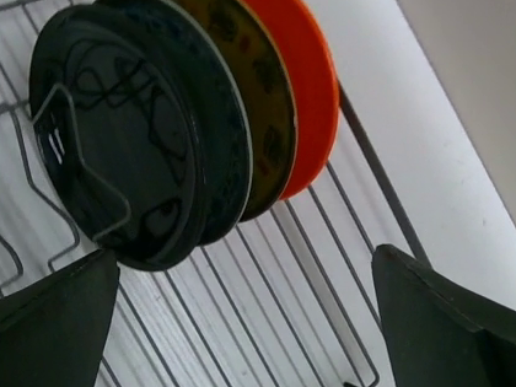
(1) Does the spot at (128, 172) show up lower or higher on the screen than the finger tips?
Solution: higher
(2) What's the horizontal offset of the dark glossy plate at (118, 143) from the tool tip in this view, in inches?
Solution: left: 2.8
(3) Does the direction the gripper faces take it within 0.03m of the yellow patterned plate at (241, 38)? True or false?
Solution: true
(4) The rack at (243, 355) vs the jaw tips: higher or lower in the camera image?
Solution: lower
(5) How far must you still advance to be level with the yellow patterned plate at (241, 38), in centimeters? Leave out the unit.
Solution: 15.2
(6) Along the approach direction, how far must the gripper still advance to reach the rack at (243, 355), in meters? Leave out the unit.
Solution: 0.061
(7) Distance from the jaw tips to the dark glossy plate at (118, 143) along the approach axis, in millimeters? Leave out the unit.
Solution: 107
